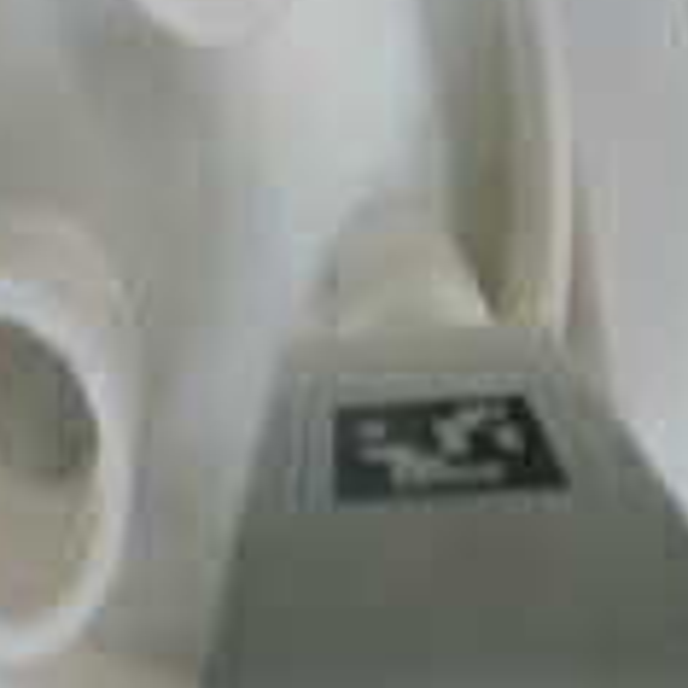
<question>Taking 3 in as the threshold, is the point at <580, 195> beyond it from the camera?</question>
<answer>yes</answer>
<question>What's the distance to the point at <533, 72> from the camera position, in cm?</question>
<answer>13.5 cm</answer>
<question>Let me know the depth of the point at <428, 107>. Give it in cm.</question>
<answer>15.1 cm</answer>
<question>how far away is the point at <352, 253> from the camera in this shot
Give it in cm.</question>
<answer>15.0 cm</answer>
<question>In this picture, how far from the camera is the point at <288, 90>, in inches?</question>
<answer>5.9 in</answer>
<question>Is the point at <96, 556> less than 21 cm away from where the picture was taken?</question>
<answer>yes</answer>
